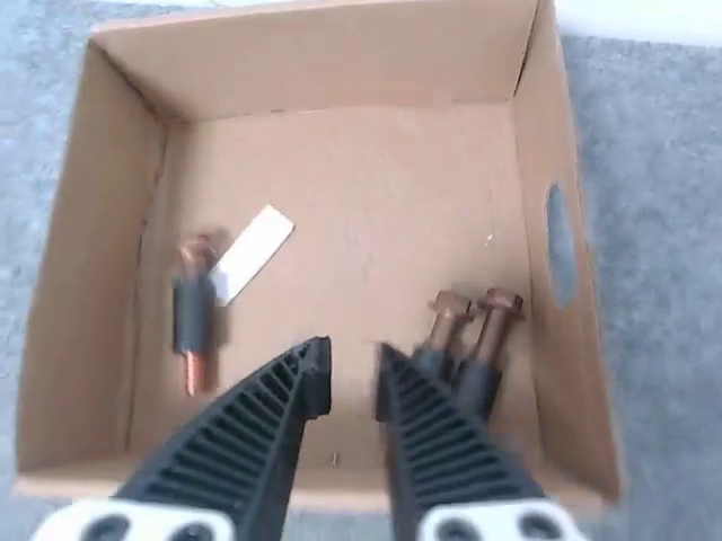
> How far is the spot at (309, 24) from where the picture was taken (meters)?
around 0.217 meters
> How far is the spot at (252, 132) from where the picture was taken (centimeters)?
around 25.8 centimeters
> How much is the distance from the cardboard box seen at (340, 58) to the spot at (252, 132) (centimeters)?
around 5.9 centimeters
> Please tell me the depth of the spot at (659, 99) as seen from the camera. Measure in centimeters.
around 24.4 centimeters
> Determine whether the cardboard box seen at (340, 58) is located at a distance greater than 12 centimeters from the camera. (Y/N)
Y
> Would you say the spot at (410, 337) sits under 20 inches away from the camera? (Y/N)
Y
